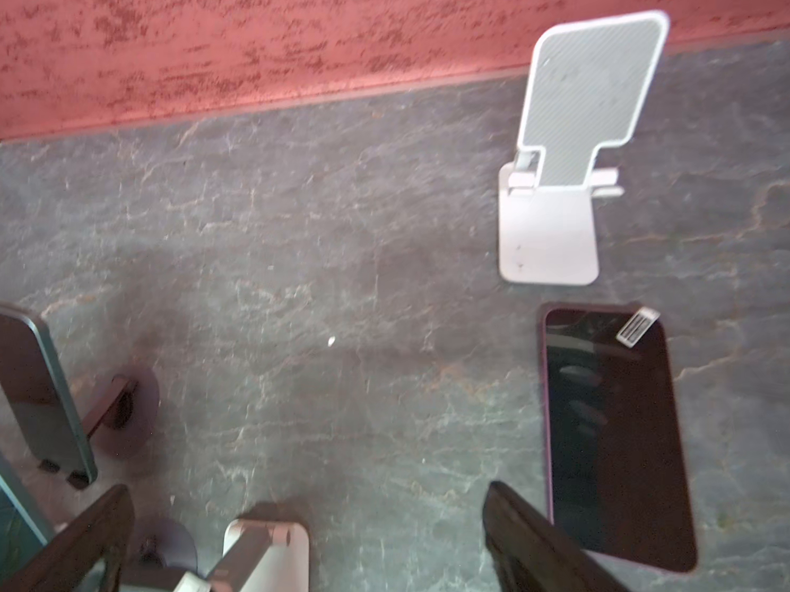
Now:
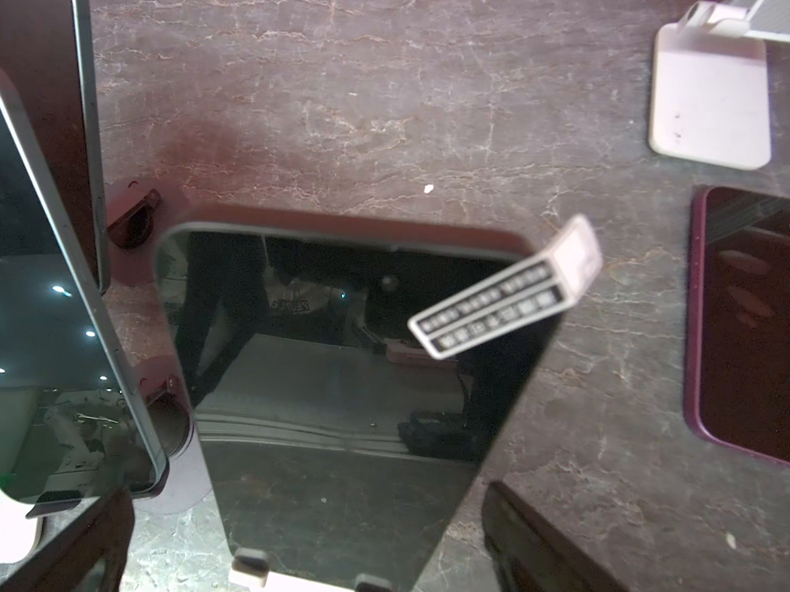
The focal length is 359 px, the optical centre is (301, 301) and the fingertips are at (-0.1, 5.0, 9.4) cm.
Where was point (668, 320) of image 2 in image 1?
[529, 434]
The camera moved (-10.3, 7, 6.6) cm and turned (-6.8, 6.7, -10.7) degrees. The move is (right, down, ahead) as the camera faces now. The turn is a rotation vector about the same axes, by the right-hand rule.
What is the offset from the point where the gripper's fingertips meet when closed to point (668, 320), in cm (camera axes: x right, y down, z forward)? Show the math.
In image 1: (529, 434)
Lens distortion: small
Corrected for the turn = (529, 434) rotated by (6.8, -6.7, 10.7) degrees = (445, 413)
Parallax in x = 445 - 668 = -223 px
Pixels from centre = 445 - 301 = 144 px
Depth = (focal length * move right - pixels from centre * move ahead) / parallax = (359 * (-10.3) - 144 * 6.6) / (-223) = (-3697.7 - 950.4) / (-223) = -4648.1 / (-223) = 20.8 cm
Right of the camera = (x - centre x) * depth / focal length = (668 - 301) * 20.8 / 359 = 21.3 cm
Down from the camera = (y - centre y) * depth / focal length = (320 - 301) * 20.8 / 359 = 1.1 cm
From the fingertips = (right, down, depth) - fingertips = (21.3, 1.1, 20.8) - (-0.1, 5.0, 9.4) = (21.4, -3.9, 11.4) cm
Would the fingertips close on that exact spot? no
